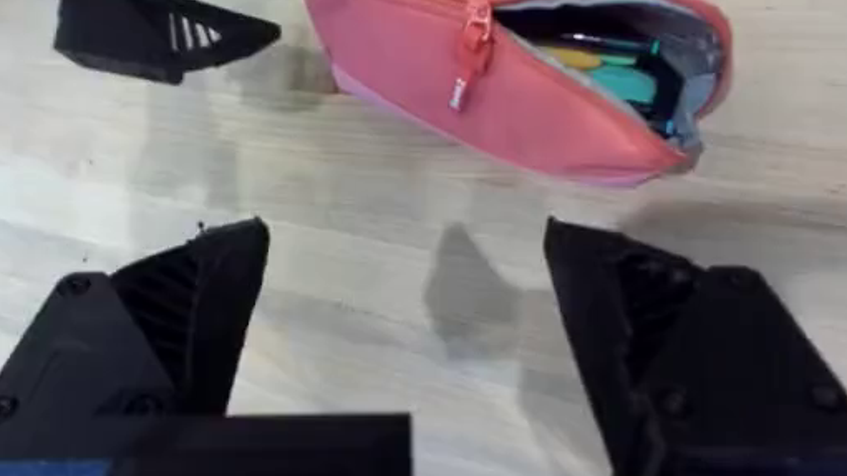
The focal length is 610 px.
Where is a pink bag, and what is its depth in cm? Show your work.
Location: (411, 42)
Endpoints: (318, 39), (723, 99)
Size in pixels = sqrt((723 - 318)**2 + (99 - 39)**2) = 409 px
Actual size ~ 22.3 cm
Depth = focal length * actual size / size in pixels = 610 * 22.3 / 409 = 33.3 cm
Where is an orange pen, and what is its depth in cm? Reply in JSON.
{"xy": [589, 58], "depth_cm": 31.7}
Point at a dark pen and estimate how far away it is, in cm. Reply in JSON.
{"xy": [665, 85], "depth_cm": 30.6}
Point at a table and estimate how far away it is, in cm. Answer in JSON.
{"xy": [362, 216], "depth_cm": 39.5}
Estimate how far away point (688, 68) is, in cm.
29.4
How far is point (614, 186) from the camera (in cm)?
31.2
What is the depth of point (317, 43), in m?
0.420
